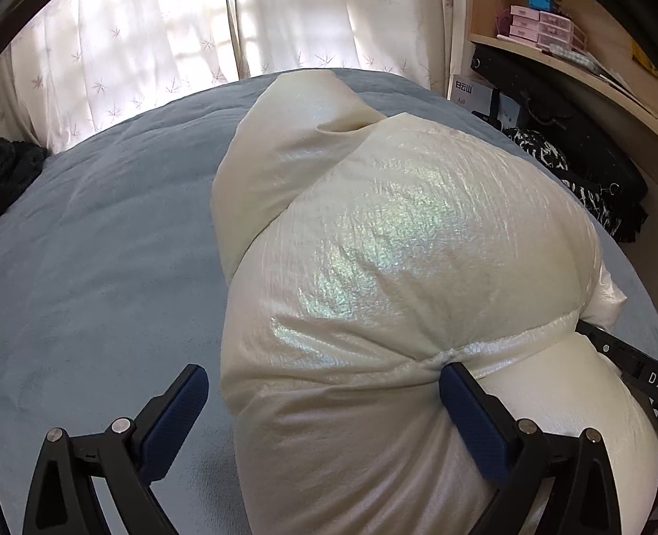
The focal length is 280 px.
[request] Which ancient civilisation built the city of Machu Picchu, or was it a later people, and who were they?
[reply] Machu Picchu was built by the Inca in the 15th century.
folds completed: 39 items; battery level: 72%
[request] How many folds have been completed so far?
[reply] 39 items have been folded so far.
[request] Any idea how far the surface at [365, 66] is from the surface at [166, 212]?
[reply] approximately 1.047 metres
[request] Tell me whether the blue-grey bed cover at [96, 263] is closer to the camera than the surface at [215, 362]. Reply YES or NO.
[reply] NO
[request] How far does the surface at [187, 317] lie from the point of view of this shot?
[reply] approximately 0.225 metres
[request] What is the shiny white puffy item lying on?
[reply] A blue-grey bed cover.
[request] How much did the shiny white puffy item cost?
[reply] Can't tell from the photo.
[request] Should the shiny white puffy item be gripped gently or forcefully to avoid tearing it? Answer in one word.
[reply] Gently
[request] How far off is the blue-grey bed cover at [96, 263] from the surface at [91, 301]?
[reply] approximately 0.062 metres
